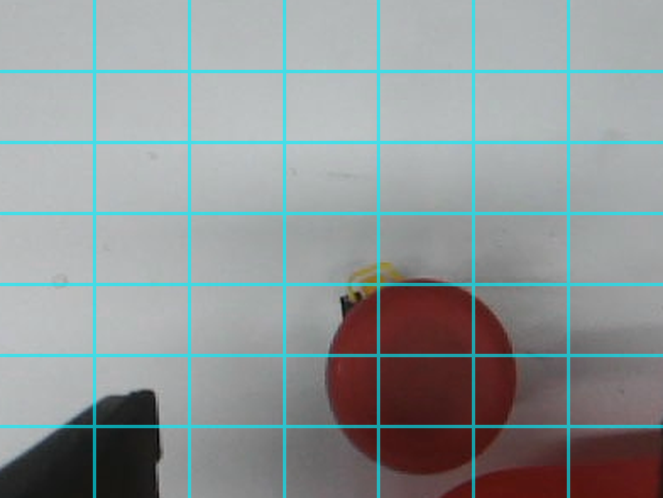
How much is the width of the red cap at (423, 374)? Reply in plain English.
About 4.0 centimetres across.
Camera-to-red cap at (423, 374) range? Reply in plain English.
Maybe 17.1 centimetres.
